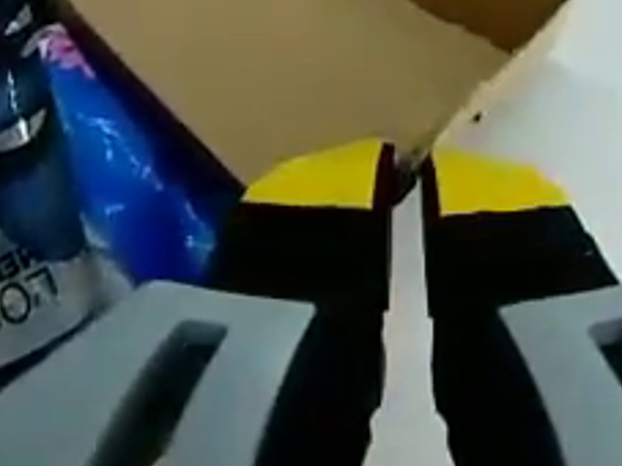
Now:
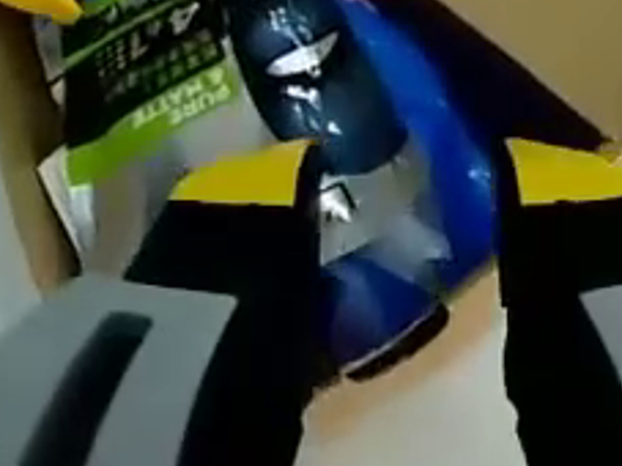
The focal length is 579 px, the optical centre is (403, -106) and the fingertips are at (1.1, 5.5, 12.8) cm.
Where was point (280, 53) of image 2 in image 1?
[1, 127]
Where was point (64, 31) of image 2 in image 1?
out of view
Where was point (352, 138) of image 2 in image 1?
[53, 222]
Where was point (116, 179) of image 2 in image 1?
out of view
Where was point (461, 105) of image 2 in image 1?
[174, 175]
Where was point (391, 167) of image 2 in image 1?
[82, 256]
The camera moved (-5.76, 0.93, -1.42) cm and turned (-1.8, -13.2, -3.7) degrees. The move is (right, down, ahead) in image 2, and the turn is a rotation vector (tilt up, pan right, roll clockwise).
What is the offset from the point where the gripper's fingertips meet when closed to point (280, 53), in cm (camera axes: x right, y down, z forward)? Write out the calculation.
Match in image 1: (1, 127)
Lens distortion: too large to triangulate
Depth: about 18.2 cm
Right of the camera: about -4.0 cm
Down from the camera: about 5.2 cm
From the fingertips = (right, down, depth) - fingertips = (-4.0, 5.2, 18.2) - (1.1, 5.5, 12.8) = (-5.1, -0.3, 5.4) cm
Is that point where the fingertips would close? no
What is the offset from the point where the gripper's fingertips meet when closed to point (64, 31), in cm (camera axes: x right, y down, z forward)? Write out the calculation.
Match in image 1: out of view, so can't triangulate
Depth: about 22.1 cm
Right of the camera: about -15.1 cm
Down from the camera: about 6.1 cm
From the fingertips = (right, down, depth) - fingertips = (-15.1, 6.1, 22.1) - (1.1, 5.5, 12.8) = (-16.2, 0.6, 9.3) cm
Is that point where the fingertips would close? no
